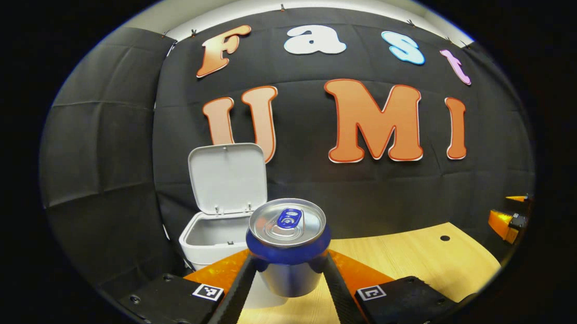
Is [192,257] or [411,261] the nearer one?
[192,257]

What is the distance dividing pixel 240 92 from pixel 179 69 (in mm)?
505

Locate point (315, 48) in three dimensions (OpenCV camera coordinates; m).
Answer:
(0.107, -0.515, 0.509)

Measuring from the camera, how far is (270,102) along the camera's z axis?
0.551 meters

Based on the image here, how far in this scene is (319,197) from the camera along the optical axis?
0.595 meters

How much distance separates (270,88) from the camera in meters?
0.538

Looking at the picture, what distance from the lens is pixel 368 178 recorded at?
0.552 m

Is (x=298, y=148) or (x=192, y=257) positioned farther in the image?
(x=298, y=148)

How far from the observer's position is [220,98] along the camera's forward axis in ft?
2.044

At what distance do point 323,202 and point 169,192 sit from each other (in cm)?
70.5

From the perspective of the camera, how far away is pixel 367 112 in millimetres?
494

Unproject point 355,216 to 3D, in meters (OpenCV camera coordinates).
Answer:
(0.273, 0.245, 0.600)

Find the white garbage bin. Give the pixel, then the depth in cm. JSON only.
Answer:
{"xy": [209, 239], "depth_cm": 41.0}

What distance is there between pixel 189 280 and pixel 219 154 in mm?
381

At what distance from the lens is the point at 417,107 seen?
0.448 meters

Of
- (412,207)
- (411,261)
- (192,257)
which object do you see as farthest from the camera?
(412,207)

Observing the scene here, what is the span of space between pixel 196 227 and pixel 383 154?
64.1 centimetres

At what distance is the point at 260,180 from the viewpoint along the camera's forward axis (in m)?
0.455
